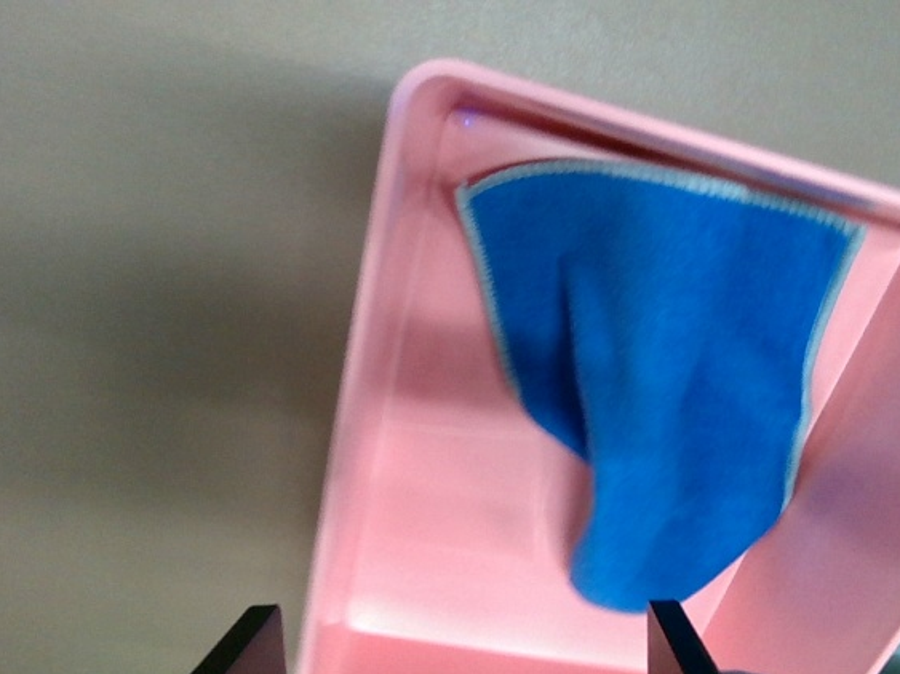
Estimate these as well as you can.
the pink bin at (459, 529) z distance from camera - 13.7 inches.
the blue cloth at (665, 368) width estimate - 7.2 inches.
